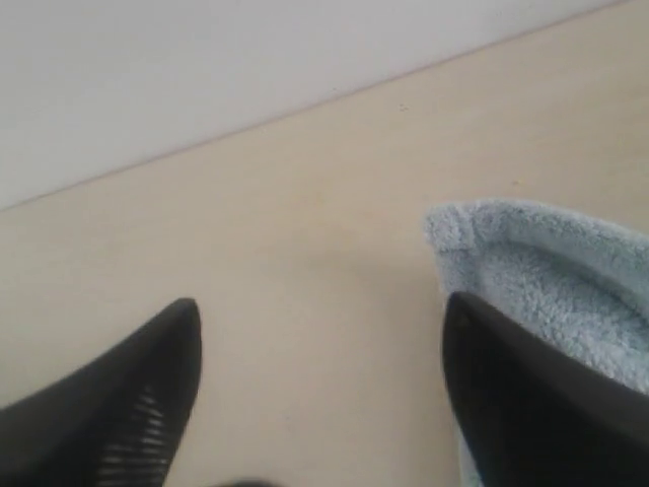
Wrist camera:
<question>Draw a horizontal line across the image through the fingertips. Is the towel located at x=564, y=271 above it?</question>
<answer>yes</answer>
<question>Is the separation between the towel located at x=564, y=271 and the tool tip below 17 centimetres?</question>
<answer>yes</answer>
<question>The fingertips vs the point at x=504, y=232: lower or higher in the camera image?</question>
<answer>lower</answer>
